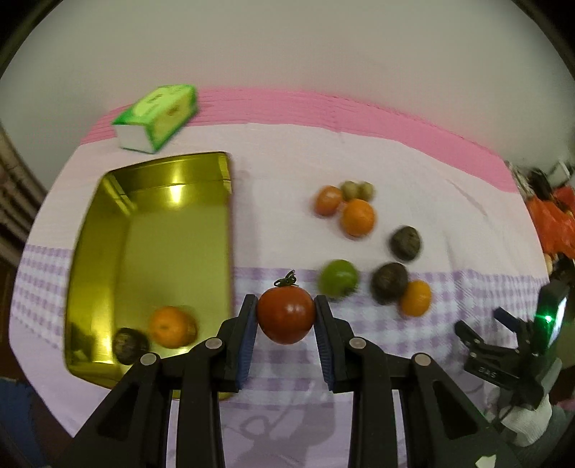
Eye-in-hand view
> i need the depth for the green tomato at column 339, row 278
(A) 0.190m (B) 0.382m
(A) 0.190m
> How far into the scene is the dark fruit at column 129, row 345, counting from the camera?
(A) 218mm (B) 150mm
(B) 150mm
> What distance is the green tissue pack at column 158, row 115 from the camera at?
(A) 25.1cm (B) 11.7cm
(A) 25.1cm
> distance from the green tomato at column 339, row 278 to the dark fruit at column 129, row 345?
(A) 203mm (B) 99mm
(A) 203mm
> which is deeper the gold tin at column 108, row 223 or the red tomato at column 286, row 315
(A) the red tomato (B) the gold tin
(B) the gold tin
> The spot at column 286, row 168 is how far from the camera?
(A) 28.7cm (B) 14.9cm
(A) 28.7cm
